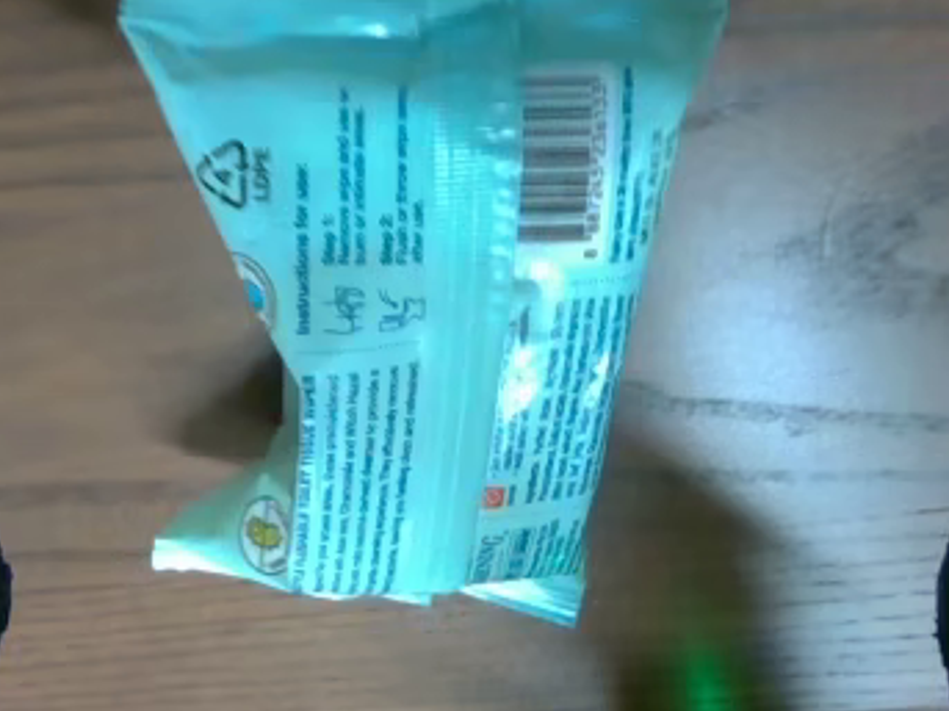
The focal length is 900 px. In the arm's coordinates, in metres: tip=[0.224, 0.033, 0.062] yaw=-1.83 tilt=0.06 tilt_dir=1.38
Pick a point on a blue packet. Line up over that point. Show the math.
Blue packet: at (424, 112)
Where the gripper would land: (436, 362)
Offset right in the image ≈ -0.003 m
Offset up in the image ≈ 0.034 m
Image right, in the arm's axes = (cos(yaw), sin(yaw)) = (cos(-1.83), sin(-1.83)) = (-0.256, -0.967)
Image up, in the arm's axes = (-sin(yaw), cos(yaw)) = (0.967, -0.256)
Move = offset right * image right + offset up * image up = -0.003 * (-0.256, -0.967) + 0.034 * (0.967, -0.256) = (0.034, -0.006) m
Target = tip + move = (0.224, 0.033) + (0.034, -0.006) = (0.258, 0.027) m
Length of the move = sqrt(0.034^2 + (-0.006)^2) = 0.035 m
Lined up already (within 0.02 m)? 0.035 >= 0.02, so no
